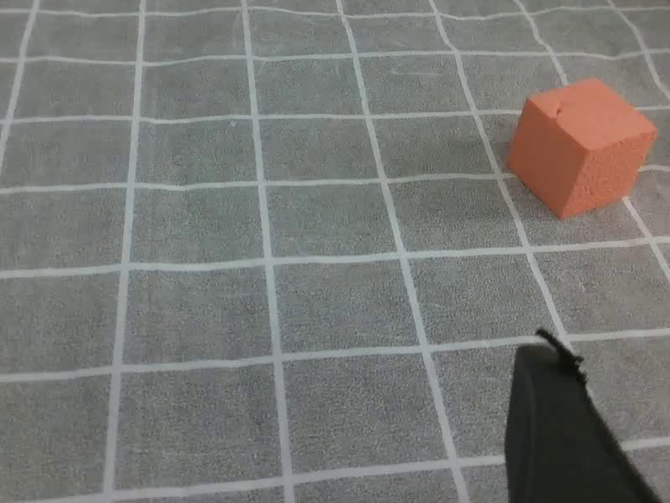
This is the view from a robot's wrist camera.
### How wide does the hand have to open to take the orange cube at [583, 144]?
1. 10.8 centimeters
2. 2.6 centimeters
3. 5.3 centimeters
3. 5.3 centimeters

